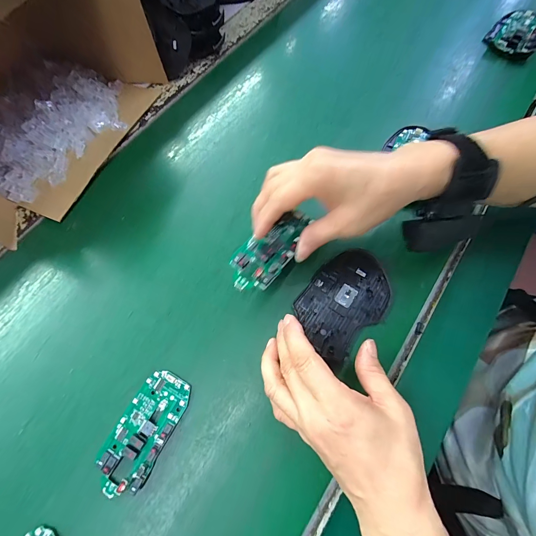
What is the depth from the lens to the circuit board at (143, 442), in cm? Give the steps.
Edge pixels: (175, 374), (106, 497)
Physical size across the line of sight ~ 12.1 cm
Size in the image = sqrt((175 - 106)**2 + (497 - 374)**2) = 141 px
Focal length ~ 290 px
Distance = focal length * physical size / size in the image = 290 * 12.1 / 141 = 24.9 cm
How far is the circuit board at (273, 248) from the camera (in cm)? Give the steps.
Edge pixels: (300, 212), (235, 288)
Physical size across the line of sight ~ 9.4 cm
Size in the image = sqrt((300 - 235)**2 + (288 - 212)**2) = 100 px
Distance = focal length * physical size / size in the image = 290 * 9.4 / 100 = 27.3 cm
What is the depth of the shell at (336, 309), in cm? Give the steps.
Edge pixels: (377, 260), (310, 342)
Physical size across the line of sight ~ 10.4 cm
Size in the image = sqrt((377 - 310)**2 + (342 - 260)**2) = 106 px
Distance = focal length * physical size / size in the image = 290 * 10.4 / 106 = 28.5 cm
